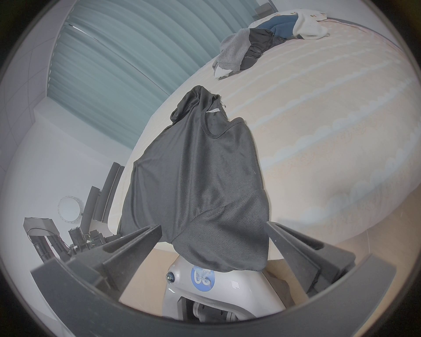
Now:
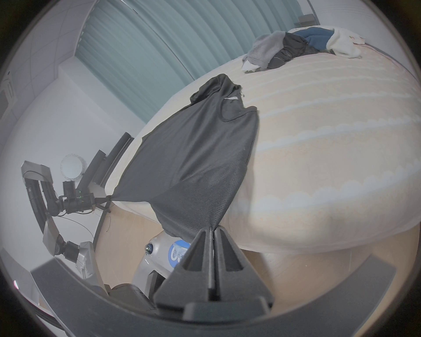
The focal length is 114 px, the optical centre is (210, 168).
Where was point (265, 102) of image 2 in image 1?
[249, 109]
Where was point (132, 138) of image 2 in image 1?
[122, 167]
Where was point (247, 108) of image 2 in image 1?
[233, 121]
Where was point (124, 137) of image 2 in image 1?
[114, 168]
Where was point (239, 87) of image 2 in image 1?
[218, 96]
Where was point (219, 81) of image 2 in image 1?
[195, 94]
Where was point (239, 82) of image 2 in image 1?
[216, 91]
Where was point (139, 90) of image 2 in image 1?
[117, 117]
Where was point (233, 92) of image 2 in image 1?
[213, 103]
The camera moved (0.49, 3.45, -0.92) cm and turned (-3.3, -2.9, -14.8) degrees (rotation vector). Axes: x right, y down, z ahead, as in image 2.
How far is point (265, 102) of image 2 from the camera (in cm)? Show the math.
Same point in image 1: (249, 109)
Lens distortion: too large to triangulate
Depth ≈ 19.8 cm
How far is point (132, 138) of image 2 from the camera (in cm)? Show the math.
Same point in image 1: (122, 167)
Lens distortion: too large to triangulate
Depth ≈ 214.1 cm
